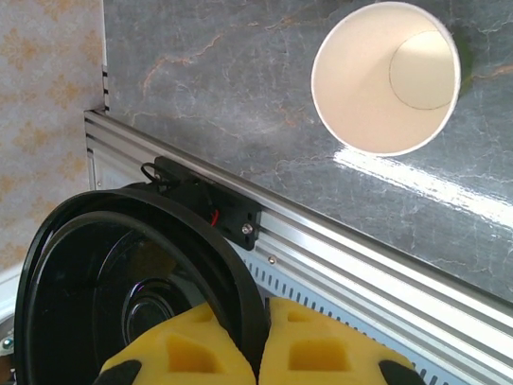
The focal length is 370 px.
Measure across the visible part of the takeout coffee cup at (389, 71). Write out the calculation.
Real span ≈ 8.6 cm
Edge pixels: (352, 147), (421, 8)
Span in pixels = √((421 - 352)² + (147 - 8)²) = 155 px
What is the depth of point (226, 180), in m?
0.478
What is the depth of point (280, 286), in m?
0.477
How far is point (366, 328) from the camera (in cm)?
40.8
